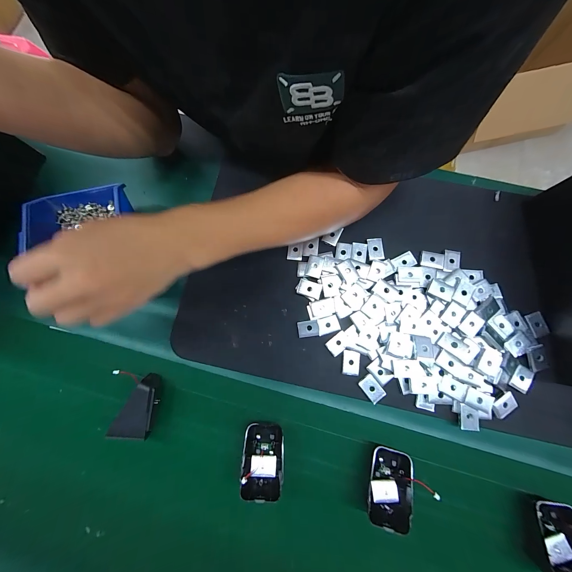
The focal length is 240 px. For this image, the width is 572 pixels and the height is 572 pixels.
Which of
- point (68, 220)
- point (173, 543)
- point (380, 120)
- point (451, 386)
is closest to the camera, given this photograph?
point (380, 120)

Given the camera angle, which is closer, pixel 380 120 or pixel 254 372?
pixel 380 120

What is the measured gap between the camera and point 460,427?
270 millimetres

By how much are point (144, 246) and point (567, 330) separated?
44.2cm

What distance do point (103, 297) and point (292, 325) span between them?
0.635 ft

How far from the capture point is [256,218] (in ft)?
0.809

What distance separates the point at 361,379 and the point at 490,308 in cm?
17.6

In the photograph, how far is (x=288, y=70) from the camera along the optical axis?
0.157 metres

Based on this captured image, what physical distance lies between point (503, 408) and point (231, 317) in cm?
33.2

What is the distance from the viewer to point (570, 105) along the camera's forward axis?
3.323 ft

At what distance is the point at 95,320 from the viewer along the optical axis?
214 mm

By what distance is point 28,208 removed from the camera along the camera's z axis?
28.2 cm

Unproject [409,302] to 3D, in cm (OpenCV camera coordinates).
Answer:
(14.9, 2.0, 29.2)

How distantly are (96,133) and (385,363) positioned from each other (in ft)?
1.250

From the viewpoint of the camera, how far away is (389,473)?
10.65 inches

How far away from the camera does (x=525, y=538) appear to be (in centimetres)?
26.1

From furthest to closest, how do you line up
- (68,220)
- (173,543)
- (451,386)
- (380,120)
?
(173,543)
(68,220)
(451,386)
(380,120)

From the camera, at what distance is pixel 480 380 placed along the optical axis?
0.885 ft

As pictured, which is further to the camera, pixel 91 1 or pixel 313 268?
pixel 313 268

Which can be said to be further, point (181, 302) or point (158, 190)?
point (158, 190)

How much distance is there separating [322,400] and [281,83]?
0.304 meters

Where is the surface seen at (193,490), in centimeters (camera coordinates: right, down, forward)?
(-18.1, 40.1, 47.4)

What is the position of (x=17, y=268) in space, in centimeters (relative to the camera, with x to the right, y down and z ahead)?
(-21.0, -1.3, 18.9)
